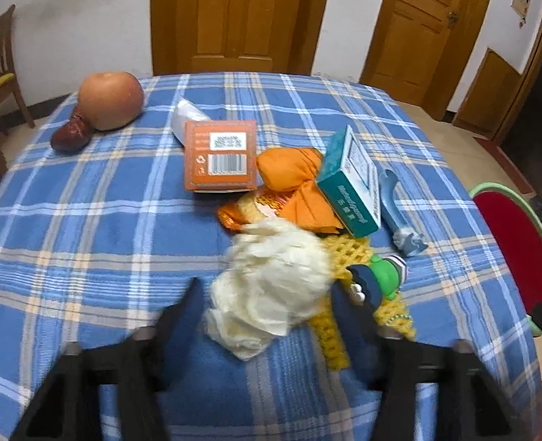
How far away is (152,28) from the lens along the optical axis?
100.6cm

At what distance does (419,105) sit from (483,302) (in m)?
2.410

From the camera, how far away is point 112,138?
220mm

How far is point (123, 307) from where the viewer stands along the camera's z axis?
127 mm

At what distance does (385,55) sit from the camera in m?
1.522

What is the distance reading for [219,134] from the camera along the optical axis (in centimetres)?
14.5

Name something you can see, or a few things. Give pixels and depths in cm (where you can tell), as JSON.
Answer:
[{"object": "pale crumpled wad", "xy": [273, 275], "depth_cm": 10.3}, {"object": "yellow mesh", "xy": [336, 258]}]

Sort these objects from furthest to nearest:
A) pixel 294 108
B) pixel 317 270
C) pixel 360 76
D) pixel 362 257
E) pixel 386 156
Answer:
pixel 360 76
pixel 294 108
pixel 386 156
pixel 362 257
pixel 317 270

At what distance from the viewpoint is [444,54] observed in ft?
4.796

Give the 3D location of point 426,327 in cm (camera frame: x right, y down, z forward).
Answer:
(10.6, 7.2, 14.2)

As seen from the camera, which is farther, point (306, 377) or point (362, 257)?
point (362, 257)

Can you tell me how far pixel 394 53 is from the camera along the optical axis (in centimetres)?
150.8

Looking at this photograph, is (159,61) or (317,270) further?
(159,61)

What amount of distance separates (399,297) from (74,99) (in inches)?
18.52

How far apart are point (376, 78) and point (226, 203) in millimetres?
2062

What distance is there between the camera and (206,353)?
0.120 meters

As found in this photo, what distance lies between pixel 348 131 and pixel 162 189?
151 mm

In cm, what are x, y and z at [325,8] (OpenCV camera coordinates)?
(30.8, -119.1, 107.1)
